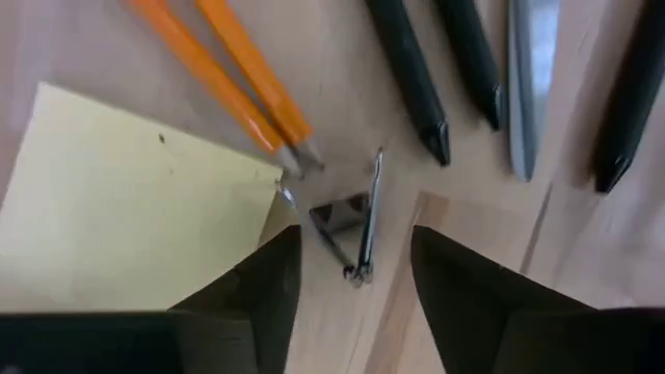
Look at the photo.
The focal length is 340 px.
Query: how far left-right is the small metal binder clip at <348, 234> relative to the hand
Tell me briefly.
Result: Around 5 mm to the left.
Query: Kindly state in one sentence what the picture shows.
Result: The picture shows a gripper positioned near a small clip on a wooden surface, with stationery items around it.
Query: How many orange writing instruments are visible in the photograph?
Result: Two.
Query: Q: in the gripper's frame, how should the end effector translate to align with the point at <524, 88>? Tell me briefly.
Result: Correction is 51 mm to the right and 47 mm up.
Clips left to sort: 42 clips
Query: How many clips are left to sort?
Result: 42 clips.
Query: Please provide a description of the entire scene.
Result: A small clip with metal handles lies on a light wooden surface between two black gripper fingers. A pale yellow sheet or pad of paper lies to the left, while orange writing instruments, slender black objects and a flat silver item are arranged toward the top.
